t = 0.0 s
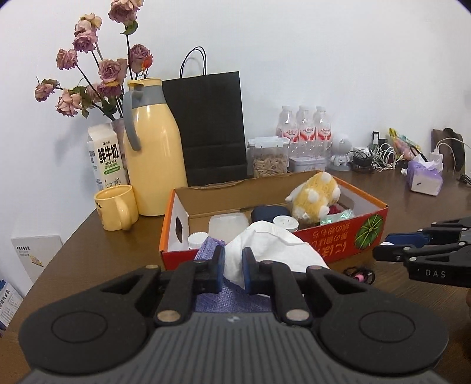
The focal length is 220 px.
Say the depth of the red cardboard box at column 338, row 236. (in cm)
26.6 cm.
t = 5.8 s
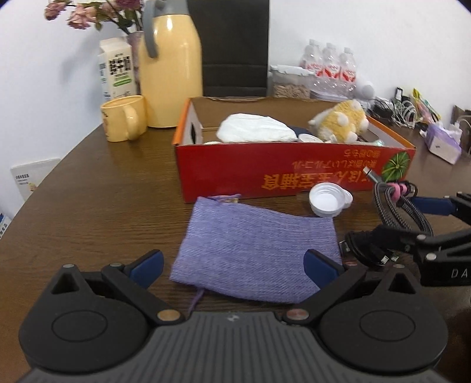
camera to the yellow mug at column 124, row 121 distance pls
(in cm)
36.7 cm.
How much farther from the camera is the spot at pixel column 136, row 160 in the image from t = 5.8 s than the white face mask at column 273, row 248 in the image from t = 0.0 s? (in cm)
17.7 cm.
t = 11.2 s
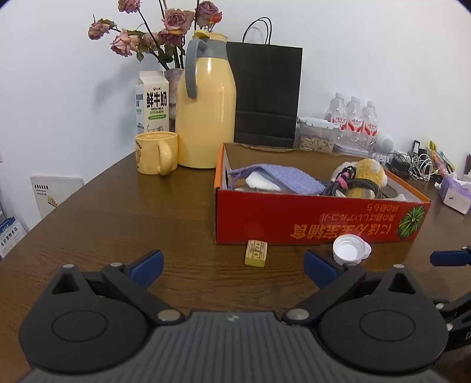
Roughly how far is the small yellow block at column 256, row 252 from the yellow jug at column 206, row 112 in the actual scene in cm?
32.3 cm.
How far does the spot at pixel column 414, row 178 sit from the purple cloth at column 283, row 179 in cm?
68.1 cm.
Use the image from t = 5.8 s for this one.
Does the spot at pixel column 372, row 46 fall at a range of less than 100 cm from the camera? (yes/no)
Yes.
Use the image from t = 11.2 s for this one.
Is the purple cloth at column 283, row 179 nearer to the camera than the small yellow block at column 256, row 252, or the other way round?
The small yellow block.
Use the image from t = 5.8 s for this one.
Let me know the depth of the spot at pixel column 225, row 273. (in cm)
16.4 cm.
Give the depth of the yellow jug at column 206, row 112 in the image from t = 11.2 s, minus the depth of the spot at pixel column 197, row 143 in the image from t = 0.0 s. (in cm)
-15.5 cm.
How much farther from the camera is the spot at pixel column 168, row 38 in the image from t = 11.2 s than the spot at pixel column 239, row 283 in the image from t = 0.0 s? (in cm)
27.3 cm.
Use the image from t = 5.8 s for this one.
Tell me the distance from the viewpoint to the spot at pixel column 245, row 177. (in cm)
22.6 cm.
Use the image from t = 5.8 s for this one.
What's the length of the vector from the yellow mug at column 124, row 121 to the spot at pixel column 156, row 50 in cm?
15.1 cm.
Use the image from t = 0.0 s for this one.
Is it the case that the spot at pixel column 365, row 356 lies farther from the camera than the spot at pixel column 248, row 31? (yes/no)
No.
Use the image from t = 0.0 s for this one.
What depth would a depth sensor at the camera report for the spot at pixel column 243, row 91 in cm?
65.2 cm.
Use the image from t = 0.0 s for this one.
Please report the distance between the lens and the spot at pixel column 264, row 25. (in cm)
57.0 cm.
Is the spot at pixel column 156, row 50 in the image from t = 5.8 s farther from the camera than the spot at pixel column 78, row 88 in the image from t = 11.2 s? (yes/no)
No.
